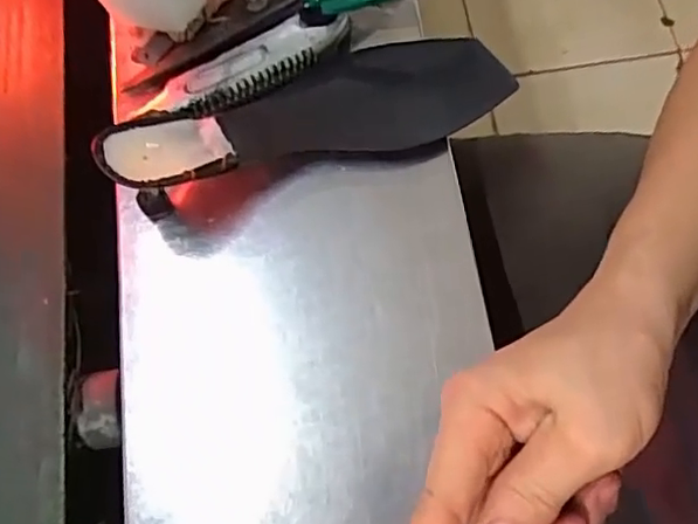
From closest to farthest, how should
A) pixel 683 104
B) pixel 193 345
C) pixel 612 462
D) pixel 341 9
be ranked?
pixel 612 462 → pixel 683 104 → pixel 193 345 → pixel 341 9

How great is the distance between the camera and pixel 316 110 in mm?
415

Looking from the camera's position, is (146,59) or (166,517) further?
(146,59)

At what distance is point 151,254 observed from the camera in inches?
15.69

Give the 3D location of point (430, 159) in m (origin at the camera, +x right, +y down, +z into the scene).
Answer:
(0.049, -0.062, 0.419)

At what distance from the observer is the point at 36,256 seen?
42.0cm

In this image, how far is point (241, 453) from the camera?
352 millimetres

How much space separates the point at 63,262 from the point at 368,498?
22.5cm

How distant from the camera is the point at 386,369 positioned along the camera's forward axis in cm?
36.8

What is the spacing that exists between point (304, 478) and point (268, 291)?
0.331 feet

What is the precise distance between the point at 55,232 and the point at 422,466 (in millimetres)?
256

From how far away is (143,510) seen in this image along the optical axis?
346 millimetres

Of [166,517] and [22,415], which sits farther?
[22,415]

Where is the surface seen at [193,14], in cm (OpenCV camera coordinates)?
(-9.3, -14.8, 42.4)

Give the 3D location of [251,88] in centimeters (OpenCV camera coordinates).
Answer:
(-5.8, -10.3, 41.9)

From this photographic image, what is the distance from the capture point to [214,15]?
45.9cm

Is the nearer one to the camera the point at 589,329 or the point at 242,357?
the point at 589,329

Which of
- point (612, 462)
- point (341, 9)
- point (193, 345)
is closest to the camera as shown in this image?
point (612, 462)

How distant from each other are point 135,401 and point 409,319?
5.89 inches

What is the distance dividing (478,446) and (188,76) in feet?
0.935

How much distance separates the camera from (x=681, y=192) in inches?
11.64

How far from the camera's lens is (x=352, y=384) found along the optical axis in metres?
0.364
